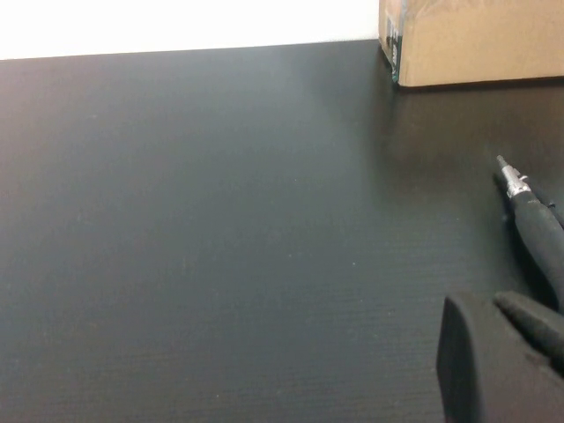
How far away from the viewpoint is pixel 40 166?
433mm

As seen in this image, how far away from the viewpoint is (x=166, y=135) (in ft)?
1.502

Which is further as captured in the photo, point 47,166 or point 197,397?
point 47,166

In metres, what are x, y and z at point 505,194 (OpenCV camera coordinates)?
(0.156, -0.020, 0.371)

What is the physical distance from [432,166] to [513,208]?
2.63 inches

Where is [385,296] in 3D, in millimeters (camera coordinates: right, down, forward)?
(62, 42, 310)

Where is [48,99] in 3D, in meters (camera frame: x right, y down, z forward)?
(-0.222, -0.120, 0.521)

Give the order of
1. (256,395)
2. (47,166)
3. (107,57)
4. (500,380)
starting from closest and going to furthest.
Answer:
(500,380), (256,395), (47,166), (107,57)

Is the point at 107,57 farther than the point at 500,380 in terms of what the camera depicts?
Yes

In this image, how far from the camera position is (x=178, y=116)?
1.576 ft

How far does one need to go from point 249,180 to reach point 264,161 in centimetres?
2.6

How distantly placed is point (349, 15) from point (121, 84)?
24.4 centimetres

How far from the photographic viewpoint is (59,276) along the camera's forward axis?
33.8 cm

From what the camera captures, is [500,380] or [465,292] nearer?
[500,380]

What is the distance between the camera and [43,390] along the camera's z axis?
0.912ft

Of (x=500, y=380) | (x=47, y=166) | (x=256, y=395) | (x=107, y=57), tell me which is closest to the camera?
(x=500, y=380)

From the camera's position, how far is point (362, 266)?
0.329 meters

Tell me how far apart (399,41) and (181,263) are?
0.899ft

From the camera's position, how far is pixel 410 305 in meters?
0.304

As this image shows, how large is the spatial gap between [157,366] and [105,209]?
0.482 feet

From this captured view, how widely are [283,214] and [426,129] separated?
154mm

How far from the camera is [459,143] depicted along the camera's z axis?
0.422 m

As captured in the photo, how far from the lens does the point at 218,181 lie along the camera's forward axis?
403 mm
